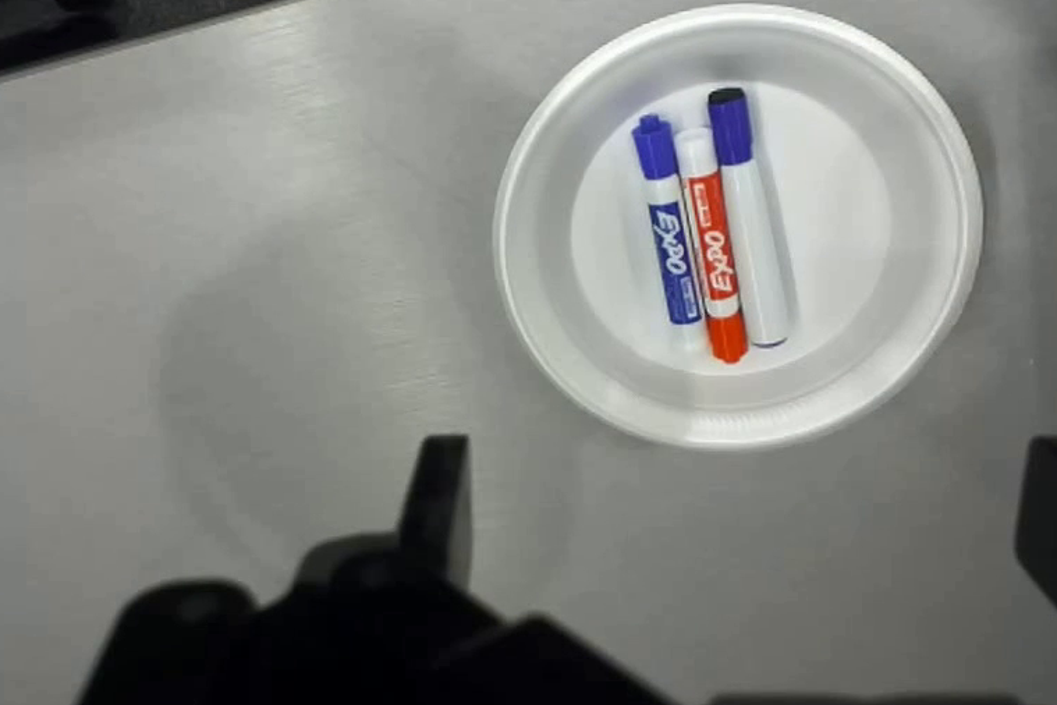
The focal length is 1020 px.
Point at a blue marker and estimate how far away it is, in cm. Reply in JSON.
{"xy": [653, 138], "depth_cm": 46.2}
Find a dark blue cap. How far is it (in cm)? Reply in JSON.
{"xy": [727, 107], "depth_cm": 45.2}
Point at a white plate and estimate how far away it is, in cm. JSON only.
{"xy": [864, 152], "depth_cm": 47.3}
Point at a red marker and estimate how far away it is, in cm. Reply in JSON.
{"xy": [702, 187], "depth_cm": 47.0}
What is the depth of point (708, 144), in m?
0.463
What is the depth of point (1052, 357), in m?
0.521
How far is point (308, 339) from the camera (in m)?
0.551
